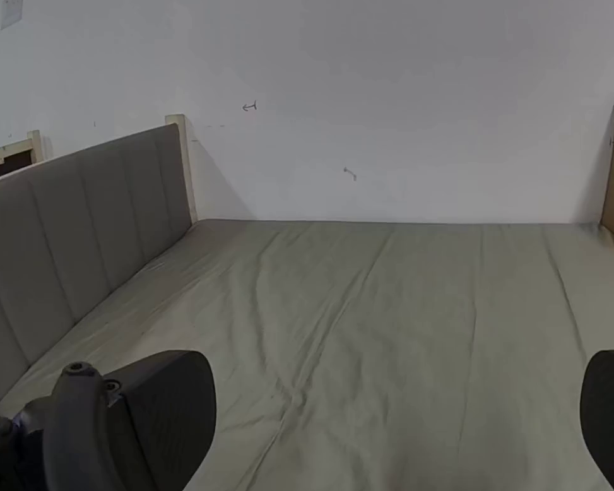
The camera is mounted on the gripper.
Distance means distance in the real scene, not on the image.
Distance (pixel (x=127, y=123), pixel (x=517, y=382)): 57 inches
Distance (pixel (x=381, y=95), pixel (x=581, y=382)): 36 inches
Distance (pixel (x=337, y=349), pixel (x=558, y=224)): 36 inches
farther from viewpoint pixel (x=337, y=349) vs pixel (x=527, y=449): Pixel (x=337, y=349)
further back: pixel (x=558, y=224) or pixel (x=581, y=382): Pixel (x=558, y=224)
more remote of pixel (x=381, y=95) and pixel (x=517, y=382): Pixel (x=381, y=95)
